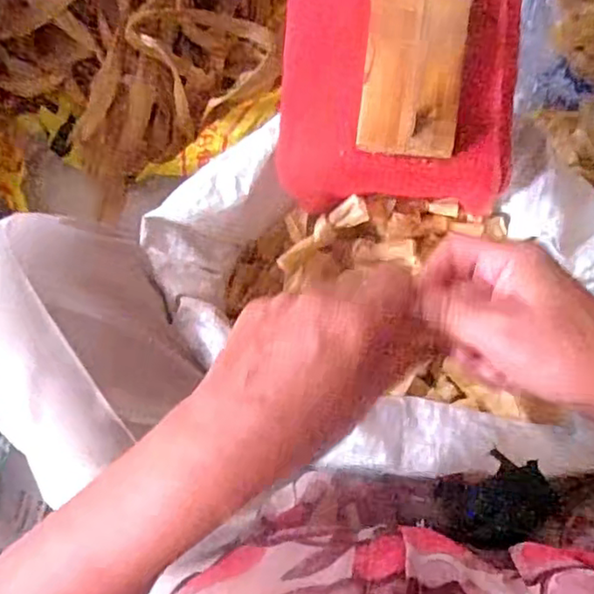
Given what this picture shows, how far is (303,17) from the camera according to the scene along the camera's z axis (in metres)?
0.410

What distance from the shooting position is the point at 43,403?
396mm

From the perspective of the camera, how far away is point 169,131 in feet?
2.729

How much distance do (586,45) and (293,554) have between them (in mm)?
745

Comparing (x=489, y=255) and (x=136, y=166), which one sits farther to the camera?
(x=136, y=166)

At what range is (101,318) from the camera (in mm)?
425

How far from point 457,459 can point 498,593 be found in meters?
0.178

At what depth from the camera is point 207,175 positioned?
48.5cm

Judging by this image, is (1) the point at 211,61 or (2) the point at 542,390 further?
(1) the point at 211,61

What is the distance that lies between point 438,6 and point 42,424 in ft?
1.135

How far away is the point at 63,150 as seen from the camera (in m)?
0.861

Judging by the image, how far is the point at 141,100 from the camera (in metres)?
0.808

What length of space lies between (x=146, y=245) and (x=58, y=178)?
1.442 feet

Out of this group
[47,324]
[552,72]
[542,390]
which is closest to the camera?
[542,390]

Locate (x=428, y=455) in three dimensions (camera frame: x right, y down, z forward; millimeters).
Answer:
(89, 108, 413)

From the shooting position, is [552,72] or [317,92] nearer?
[317,92]

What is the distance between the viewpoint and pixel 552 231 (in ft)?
1.393

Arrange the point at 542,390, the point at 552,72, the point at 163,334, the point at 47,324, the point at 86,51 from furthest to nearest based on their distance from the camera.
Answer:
1. the point at 86,51
2. the point at 552,72
3. the point at 163,334
4. the point at 47,324
5. the point at 542,390

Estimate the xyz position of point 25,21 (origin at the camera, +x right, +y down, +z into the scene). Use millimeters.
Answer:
(-317, -325, 810)

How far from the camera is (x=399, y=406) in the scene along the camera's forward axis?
1.467 feet

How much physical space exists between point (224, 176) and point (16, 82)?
0.503m

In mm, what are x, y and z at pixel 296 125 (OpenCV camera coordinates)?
(1, -110, 414)
